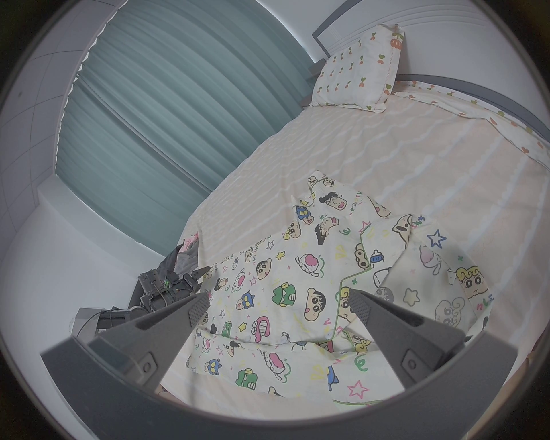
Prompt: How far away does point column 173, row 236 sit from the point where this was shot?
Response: Close to 198.3 cm.

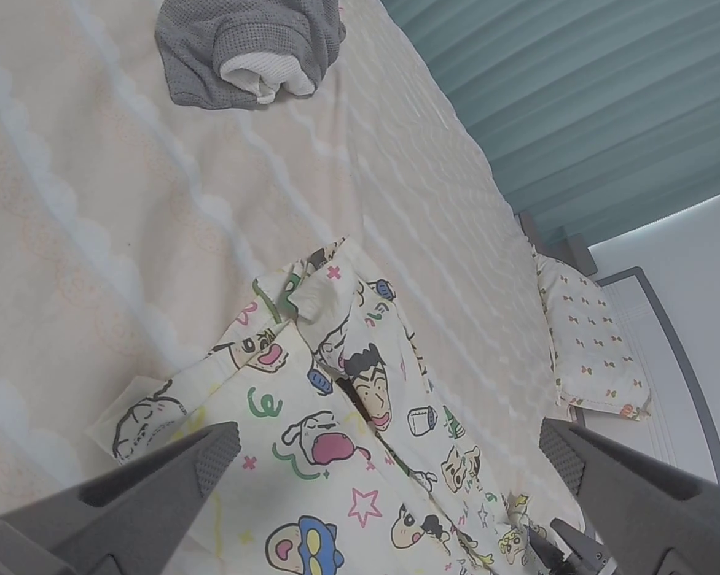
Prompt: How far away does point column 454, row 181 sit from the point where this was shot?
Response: Close to 64.4 cm.

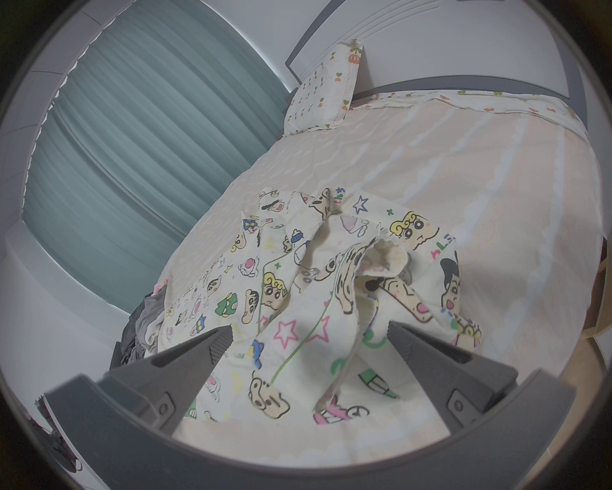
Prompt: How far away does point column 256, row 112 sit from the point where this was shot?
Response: Close to 118.6 cm.

